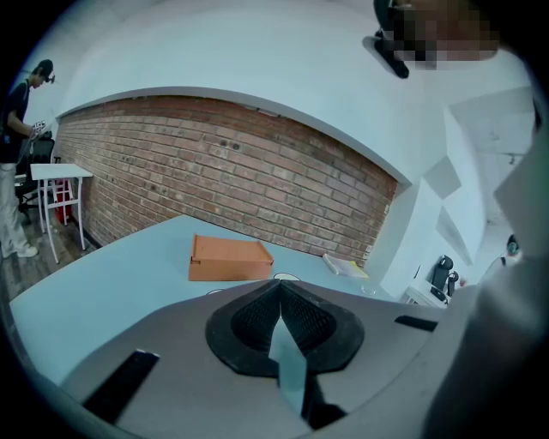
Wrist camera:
Depth ordering question: the spot at pixel column 320, row 163 in front of the spot at pixel column 374, row 251 relative to the camera?
Answer: Yes
Depth ordering question: the spot at pixel column 202, row 255 in front of the spot at pixel column 350, row 137 relative to the camera?
Answer: Yes
For this image, is the spot at pixel column 301, row 187 less than 100 centimeters away from the camera?
Answer: Yes
